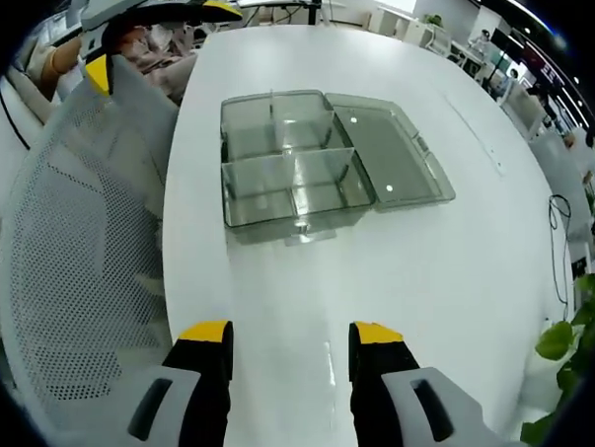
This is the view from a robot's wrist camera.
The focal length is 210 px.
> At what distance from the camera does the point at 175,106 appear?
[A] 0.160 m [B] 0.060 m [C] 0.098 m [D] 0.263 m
D
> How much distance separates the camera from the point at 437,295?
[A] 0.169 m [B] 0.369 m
A
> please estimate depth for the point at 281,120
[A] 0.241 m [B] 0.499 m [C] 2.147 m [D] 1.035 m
A
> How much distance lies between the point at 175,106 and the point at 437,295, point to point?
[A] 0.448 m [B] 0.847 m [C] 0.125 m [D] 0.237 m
A
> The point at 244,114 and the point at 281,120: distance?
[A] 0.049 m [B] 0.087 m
A
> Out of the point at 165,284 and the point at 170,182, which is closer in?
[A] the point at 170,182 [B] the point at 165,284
B
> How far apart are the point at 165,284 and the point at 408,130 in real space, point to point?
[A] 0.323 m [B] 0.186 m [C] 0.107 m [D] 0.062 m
A
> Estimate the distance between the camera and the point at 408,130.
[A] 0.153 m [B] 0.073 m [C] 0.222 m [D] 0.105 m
C
